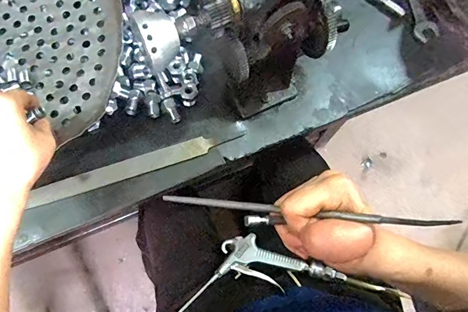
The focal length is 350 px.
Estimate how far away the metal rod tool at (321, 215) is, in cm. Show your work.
Opposite edges: (161, 198), (455, 225)
Real span parallel to the image plane ≈ 24.0 cm
Span in pixels = sqrt((455 - 161)^2 + (225 - 198)^2) = 295 px
Depth = focal length * real span / span in pixels = 350 * 24.0 / 295 = 28.5 cm
